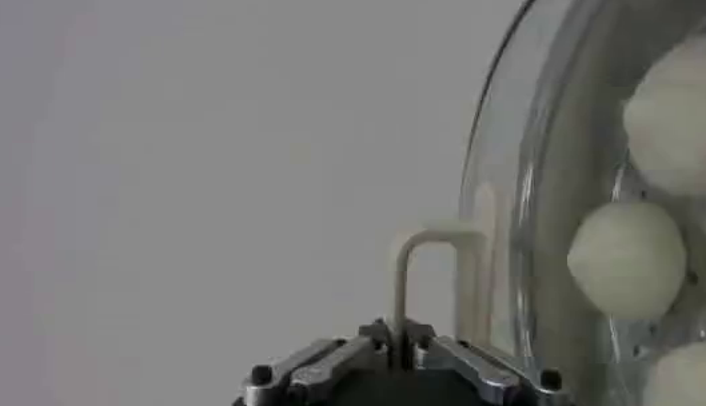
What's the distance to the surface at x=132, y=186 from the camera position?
49.1 cm.
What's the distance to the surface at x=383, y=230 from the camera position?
50.3 cm.
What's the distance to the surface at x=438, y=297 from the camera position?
51.2 cm.
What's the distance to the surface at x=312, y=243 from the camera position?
50.3 cm.
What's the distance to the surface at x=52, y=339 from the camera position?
51.5 cm.
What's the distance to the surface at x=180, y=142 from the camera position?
48.4 cm.
